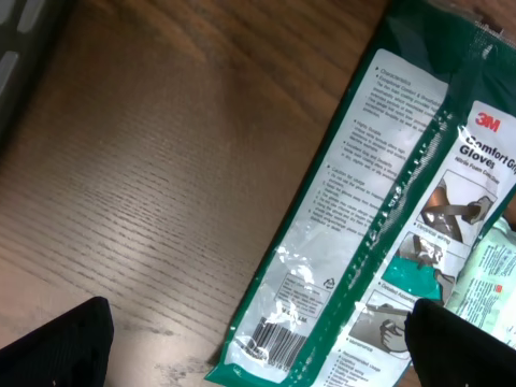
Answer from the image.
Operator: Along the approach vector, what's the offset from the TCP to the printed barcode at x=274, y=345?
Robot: That'd be 10.7 centimeters.
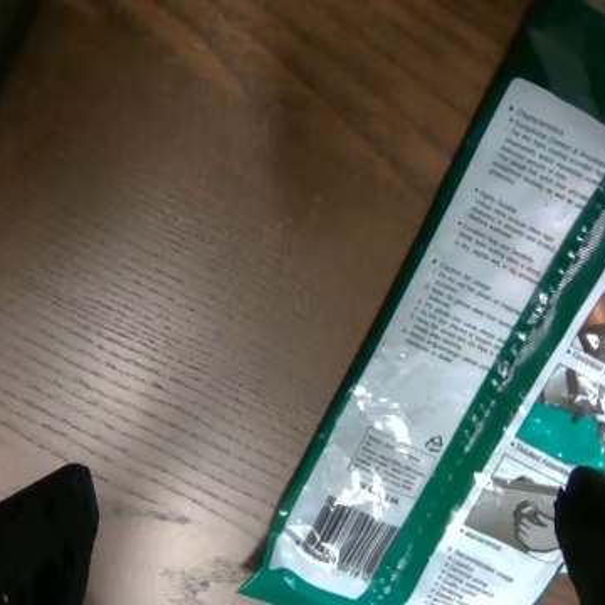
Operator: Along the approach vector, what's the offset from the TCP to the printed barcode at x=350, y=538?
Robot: That'd be 10.7 centimeters.
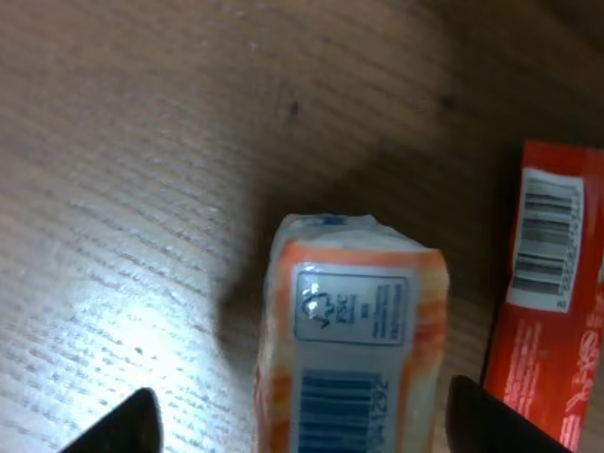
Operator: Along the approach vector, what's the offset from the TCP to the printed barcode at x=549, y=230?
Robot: That'd be 3.0 centimeters.
